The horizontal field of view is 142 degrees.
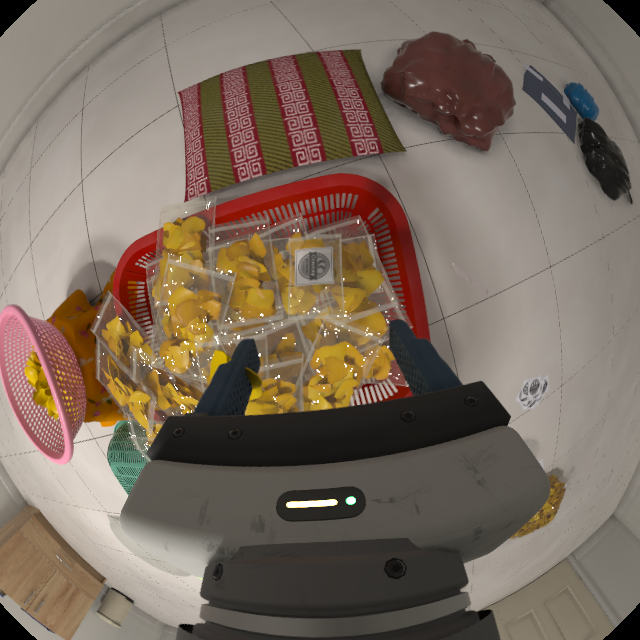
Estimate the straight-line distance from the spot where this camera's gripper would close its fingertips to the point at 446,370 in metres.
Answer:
0.082

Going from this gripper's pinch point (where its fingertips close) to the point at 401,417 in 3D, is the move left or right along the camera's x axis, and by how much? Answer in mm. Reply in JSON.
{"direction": "right", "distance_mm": 21}

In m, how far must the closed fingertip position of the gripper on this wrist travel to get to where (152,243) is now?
0.303

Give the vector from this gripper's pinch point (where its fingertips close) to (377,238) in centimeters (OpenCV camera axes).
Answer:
(7.8, -12.8, 17.6)

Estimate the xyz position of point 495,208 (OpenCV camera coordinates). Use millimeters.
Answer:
(326, -207, 370)

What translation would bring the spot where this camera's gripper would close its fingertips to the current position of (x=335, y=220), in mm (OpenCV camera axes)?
(21, -163, 201)

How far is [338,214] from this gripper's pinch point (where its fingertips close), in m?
0.283

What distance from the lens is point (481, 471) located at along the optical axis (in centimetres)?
4.3

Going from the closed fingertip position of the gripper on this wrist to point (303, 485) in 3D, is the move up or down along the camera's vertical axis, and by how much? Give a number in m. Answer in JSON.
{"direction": "down", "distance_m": 0.023}

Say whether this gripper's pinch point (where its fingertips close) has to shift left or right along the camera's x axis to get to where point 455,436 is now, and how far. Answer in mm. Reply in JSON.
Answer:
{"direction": "right", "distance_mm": 34}

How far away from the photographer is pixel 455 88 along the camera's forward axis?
24.8 centimetres

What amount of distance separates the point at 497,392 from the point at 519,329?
0.442 ft

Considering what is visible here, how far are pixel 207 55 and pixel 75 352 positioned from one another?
2.202 feet

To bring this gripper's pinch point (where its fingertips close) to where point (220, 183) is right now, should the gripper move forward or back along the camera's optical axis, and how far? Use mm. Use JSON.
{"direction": "forward", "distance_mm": 165}

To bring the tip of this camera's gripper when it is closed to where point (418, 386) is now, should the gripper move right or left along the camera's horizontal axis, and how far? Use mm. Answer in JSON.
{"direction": "right", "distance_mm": 43}

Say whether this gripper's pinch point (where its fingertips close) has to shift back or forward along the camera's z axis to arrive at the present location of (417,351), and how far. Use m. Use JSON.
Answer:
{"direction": "back", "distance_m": 0.045}

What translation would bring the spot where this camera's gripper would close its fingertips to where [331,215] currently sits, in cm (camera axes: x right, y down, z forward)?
(1.5, -16.5, 18.6)

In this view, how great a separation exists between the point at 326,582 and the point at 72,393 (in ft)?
1.441

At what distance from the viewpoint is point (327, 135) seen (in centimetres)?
30.2

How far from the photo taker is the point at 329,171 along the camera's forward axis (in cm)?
36.9
